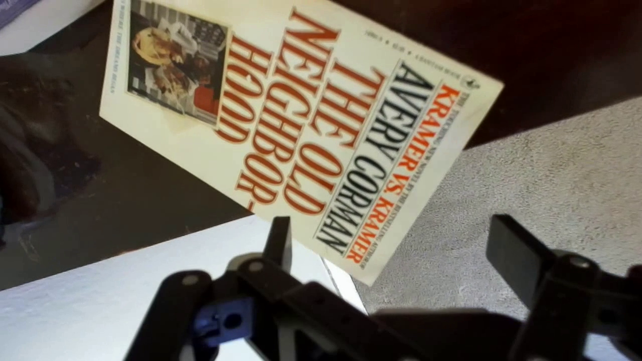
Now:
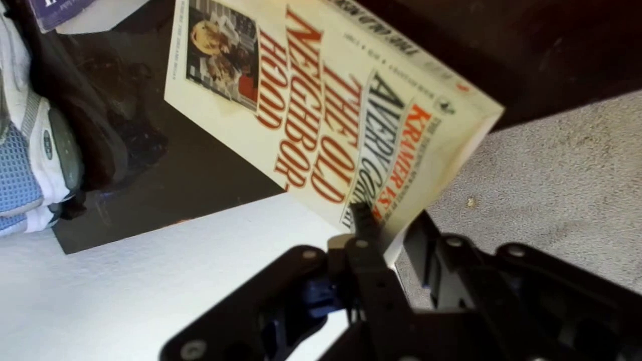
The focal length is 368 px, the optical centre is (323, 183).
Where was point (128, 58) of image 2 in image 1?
[50, 81]
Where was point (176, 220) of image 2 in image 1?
[116, 251]
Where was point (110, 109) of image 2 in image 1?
[30, 135]
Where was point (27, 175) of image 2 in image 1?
out of view
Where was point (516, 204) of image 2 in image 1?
[454, 198]
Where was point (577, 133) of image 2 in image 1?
hidden
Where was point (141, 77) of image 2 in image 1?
[67, 102]
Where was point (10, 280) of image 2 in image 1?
out of view
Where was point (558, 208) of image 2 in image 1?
[490, 199]
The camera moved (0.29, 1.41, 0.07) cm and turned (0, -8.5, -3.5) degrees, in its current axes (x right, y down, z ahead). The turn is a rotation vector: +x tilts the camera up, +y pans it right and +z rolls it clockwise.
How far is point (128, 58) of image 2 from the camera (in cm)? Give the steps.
Match in image 1: (50, 81)
Lens distortion: small
With the camera's turn undone = (50, 81) rotated by (0, 8.5, 3.5) degrees = (133, 77)
Disparity in y = 77 - 58 = 19 px
Pixels from centre = 77 - 183 = -106 px
Depth = (focal length · move down - pixels from centre · move ahead) / disparity = (368 · 1.41 - (-106) · 0.07) / 19 = (518.88 - (-7.42)) / 19 = 526.3 / 19 = 27.7 cm
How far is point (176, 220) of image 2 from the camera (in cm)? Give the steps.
Match in image 1: (116, 251)
Lens distortion: small
With the camera's turn undone = (116, 251) rotated by (0, 8.5, 3.5) degrees = (179, 236)
Disparity in y = 236 - 220 = 16 px
Pixels from centre = 236 - 183 = 53 px
Depth = (focal length · move down - pixels from centre · move ahead) / disparity = (368 · 1.41 - 53 · 0.07) / 16 = (518.88 - 3.71) / 16 = 515.17 / 16 = 32.2 cm
